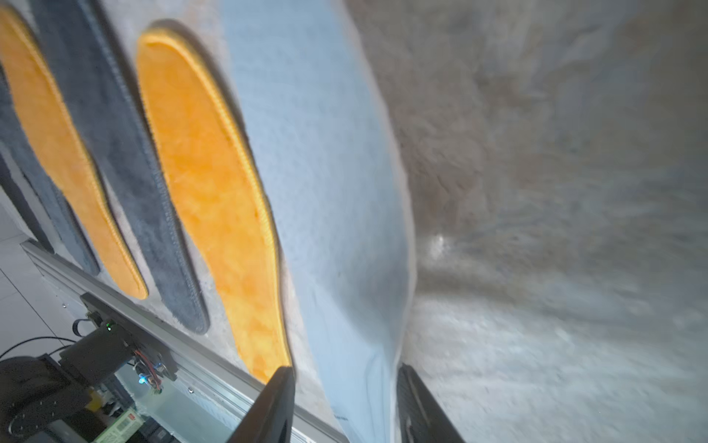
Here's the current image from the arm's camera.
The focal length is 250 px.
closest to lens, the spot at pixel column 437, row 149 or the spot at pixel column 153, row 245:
The spot at pixel column 437, row 149
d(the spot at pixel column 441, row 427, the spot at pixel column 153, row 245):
23.6 cm
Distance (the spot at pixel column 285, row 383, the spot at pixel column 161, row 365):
38.5 cm
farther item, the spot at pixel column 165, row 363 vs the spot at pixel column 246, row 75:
The spot at pixel column 165, row 363
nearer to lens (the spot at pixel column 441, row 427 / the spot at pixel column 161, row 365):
The spot at pixel column 441, row 427
